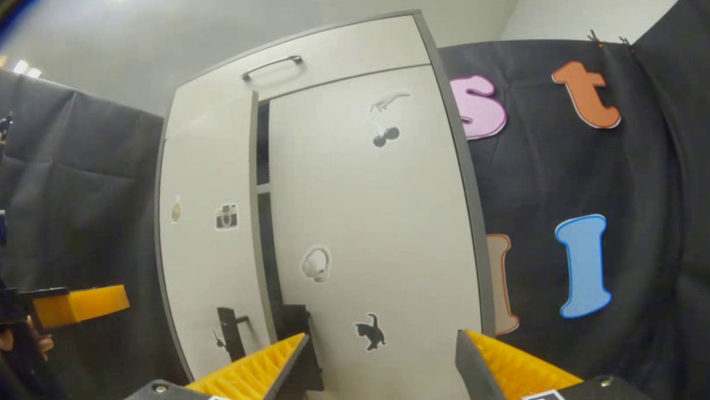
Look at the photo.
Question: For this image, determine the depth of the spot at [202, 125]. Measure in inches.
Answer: 15.2

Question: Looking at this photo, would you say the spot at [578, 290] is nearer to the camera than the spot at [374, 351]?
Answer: No

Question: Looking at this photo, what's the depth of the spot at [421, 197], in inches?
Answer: 13.0

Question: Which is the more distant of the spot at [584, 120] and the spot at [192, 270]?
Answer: spot at [584, 120]

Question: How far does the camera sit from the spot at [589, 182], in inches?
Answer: 21.0

